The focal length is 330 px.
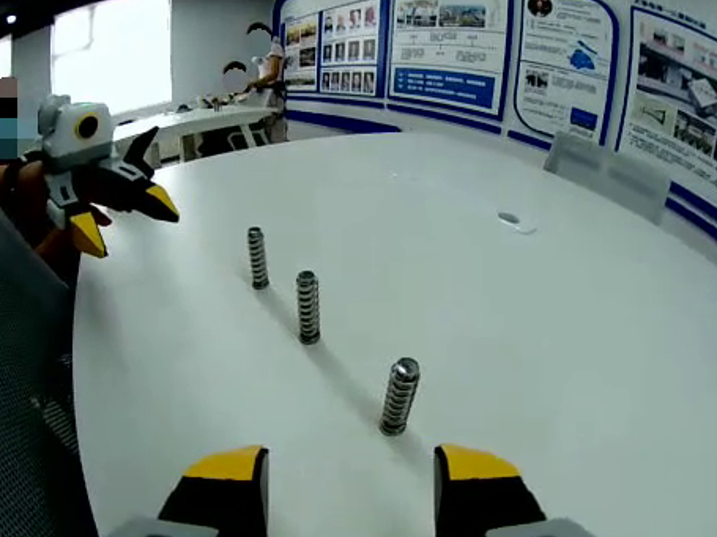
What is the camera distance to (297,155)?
76.6cm

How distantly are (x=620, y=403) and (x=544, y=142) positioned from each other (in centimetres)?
213.7

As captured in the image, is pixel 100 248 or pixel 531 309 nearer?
pixel 100 248

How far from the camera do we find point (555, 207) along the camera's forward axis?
0.591 meters

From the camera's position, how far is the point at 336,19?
9.311ft

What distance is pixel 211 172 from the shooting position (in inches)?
25.61

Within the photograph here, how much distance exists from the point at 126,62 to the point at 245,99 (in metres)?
2.176

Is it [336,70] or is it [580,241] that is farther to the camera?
[336,70]

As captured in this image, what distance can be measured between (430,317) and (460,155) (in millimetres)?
762

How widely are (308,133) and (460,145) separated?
3.263 m

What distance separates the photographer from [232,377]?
211 millimetres

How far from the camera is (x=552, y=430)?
0.588 feet

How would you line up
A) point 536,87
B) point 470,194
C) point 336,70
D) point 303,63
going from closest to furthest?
1. point 470,194
2. point 536,87
3. point 336,70
4. point 303,63

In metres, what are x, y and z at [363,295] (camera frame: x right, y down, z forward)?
(0.004, 0.024, 0.301)

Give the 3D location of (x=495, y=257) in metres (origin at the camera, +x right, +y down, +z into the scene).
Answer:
(0.166, -0.015, 0.380)

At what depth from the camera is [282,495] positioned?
143mm

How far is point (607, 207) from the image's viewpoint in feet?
2.247
